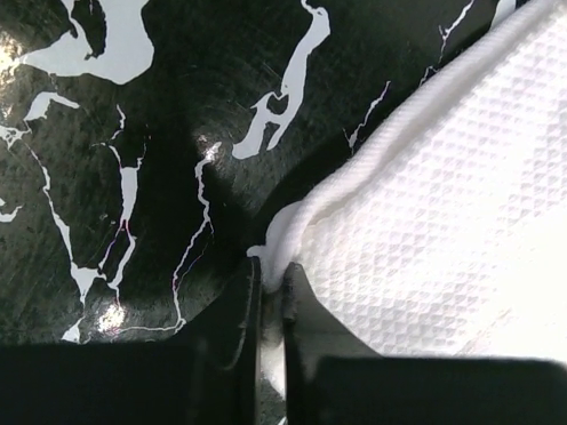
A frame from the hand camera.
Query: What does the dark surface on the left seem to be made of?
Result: It looks like polished black marble or a marble-patterned material with white veins.
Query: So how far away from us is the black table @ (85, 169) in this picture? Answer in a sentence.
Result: That's 5.0 inches.
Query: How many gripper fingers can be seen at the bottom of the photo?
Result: Two fingers.
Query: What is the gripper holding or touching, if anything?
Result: It is pinching the edge of a white textured cloth.
